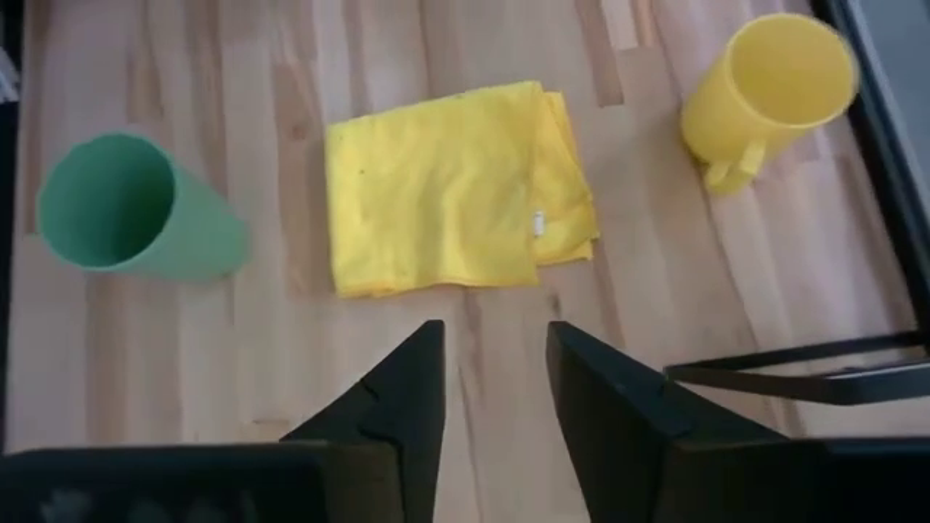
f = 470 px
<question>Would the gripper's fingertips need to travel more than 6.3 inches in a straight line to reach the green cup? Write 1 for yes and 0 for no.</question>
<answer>1</answer>
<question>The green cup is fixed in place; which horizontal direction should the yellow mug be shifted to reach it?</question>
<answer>left</answer>
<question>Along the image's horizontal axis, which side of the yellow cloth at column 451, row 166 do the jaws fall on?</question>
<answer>right</answer>
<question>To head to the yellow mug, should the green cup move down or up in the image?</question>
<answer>up</answer>
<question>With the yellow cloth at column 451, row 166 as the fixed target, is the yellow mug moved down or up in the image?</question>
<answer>down</answer>
